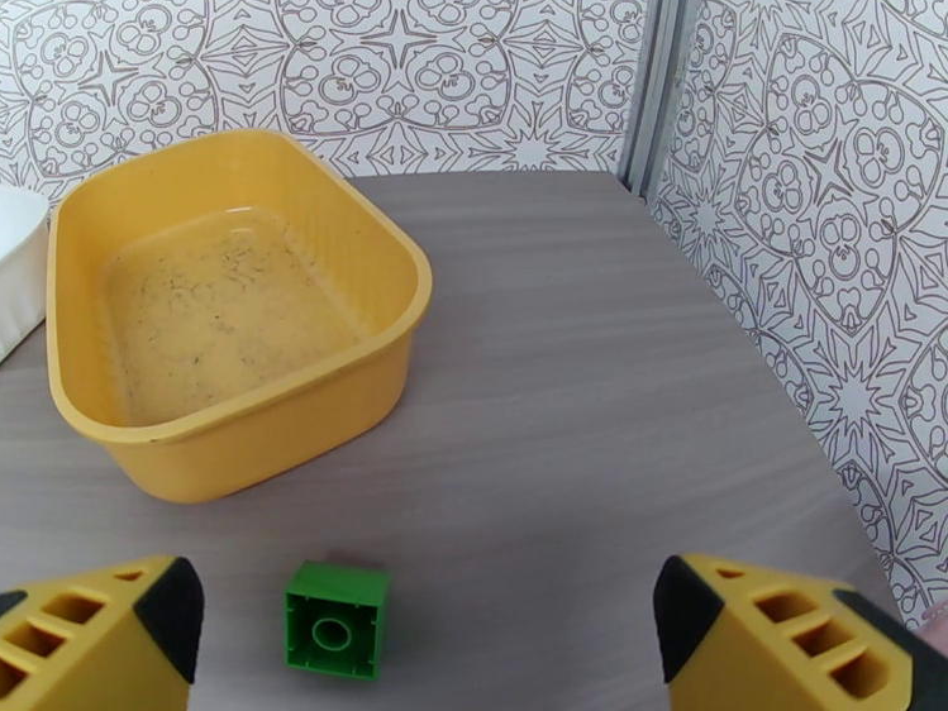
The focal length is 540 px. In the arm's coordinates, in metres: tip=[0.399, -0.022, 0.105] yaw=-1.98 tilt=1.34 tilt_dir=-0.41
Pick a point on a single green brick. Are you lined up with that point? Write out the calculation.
Single green brick: at (337, 619)
Going straight down, the gripper lands at: (442, 686)
Error right in the image ≈ -0.033 m
Error up in the image ≈ 0.016 m
Image right, in the arm's axes = (cos(yaw), sin(yaw)) = (cos(-1.98), sin(-1.98)) = (-0.398, -0.917)
Image up, in the arm's axes = (-sin(yaw), cos(yaw)) = (0.917, -0.398)
Move = error right · image right + error up · image up = -0.033 · (-0.398, -0.917) + 0.016 · (0.917, -0.398) = (0.028, 0.024) m
Target = tip + move = (0.399, -0.022) + (0.028, 0.024) = (0.427, 0.002) m
Distance to move = √(0.028² + 0.024²) = 0.037 m
Lined up (within 0.02 m)? 0.037 ≥ 0.02, so no
